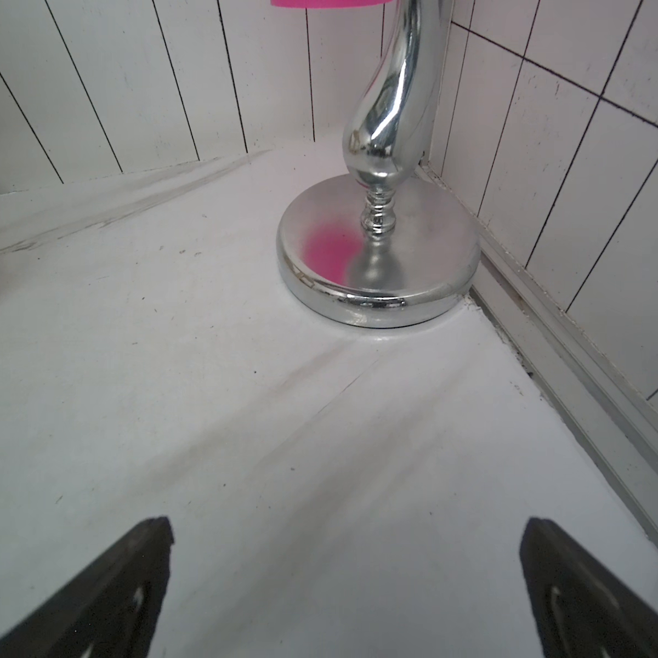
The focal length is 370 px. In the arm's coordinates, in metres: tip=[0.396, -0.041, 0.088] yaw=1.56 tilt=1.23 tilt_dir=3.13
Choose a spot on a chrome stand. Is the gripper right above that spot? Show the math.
Chrome stand: pixel (376, 245)
Spot straight below the gripper: (350, 600)
Error right in the picture ~ 0.018 m
Error up in the picture ~ 0.194 m
Picture right, in the arm's axes = (cos(yaw), sin(yaw)) = (cos(1.56), sin(1.56)) = (0.011, 1.000)
Picture up, in the arm's axes = (-sin(yaw), cos(yaw)) = (-1.000, 0.011)
Move = error right * picture right + error up * picture up = 0.018 * (0.011, 1.000) + 0.194 * (-1.000, 0.011) = (-0.194, 0.020) m
Goal = tip + move = (0.396, -0.041) + (-0.194, 0.020) = (0.202, -0.021) m
Distance to move = sqrt((-0.194)**2 + 0.020**2) = 0.195 m
Lined up (within 0.02 m)? 0.195 >= 0.02, so no
